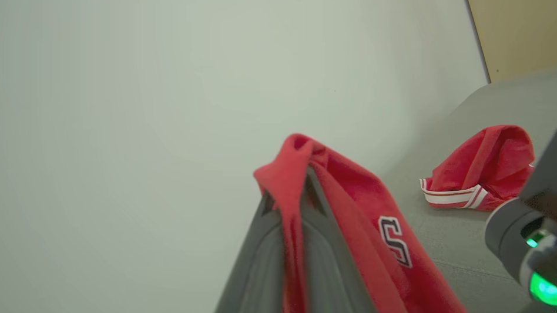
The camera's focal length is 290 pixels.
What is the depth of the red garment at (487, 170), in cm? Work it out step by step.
Actual size ≈ 18.3 cm
Opposite edges: (435, 207), (531, 141)
Apparent size = sqrt((531 - 435)^2 + (207 - 141)^2) = 116 px
Distance from the camera = focal length * actual size / apparent size = 290 * 18.3 / 116 = 45.8 cm
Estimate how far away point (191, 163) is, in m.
0.695
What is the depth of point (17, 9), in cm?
51.9
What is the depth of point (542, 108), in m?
0.742
